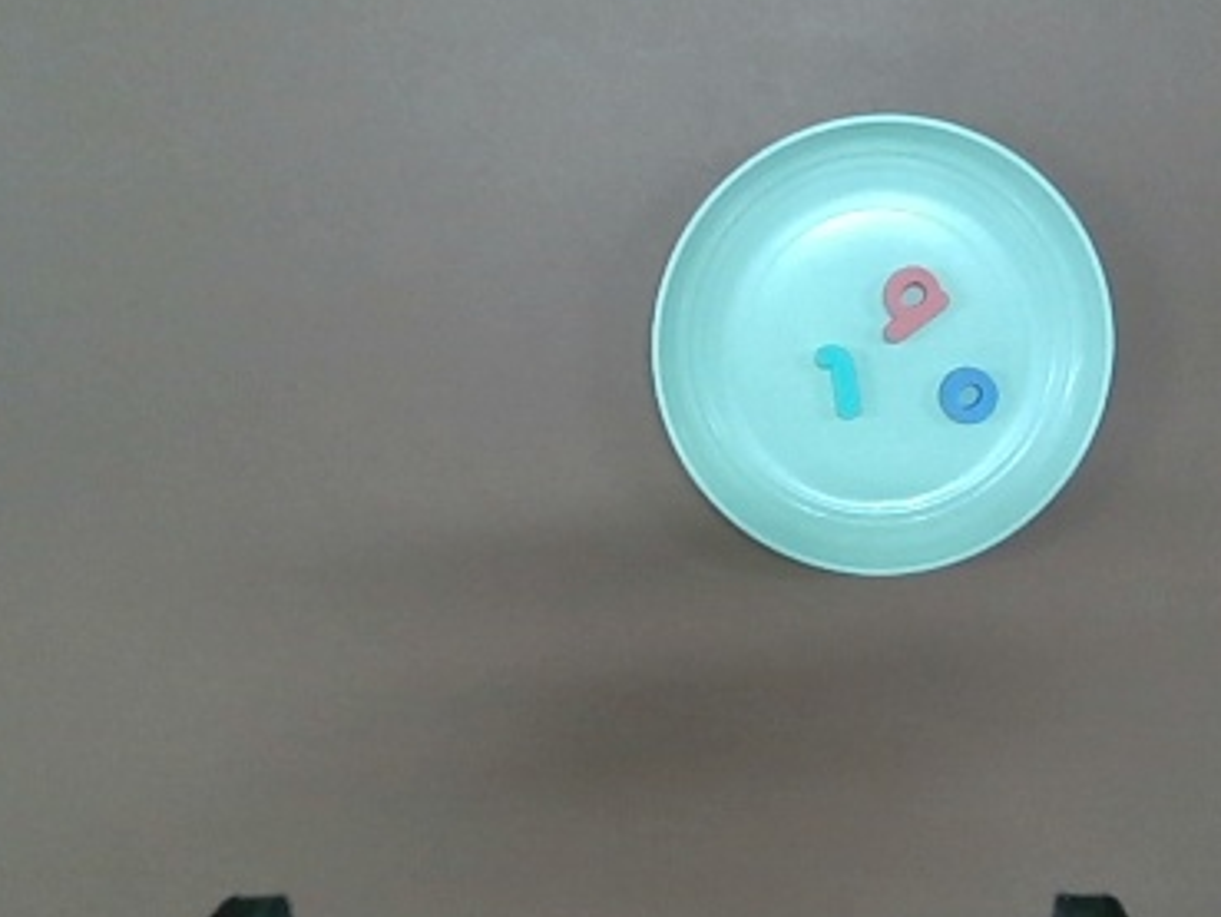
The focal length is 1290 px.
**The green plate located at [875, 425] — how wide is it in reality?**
19.6 centimetres

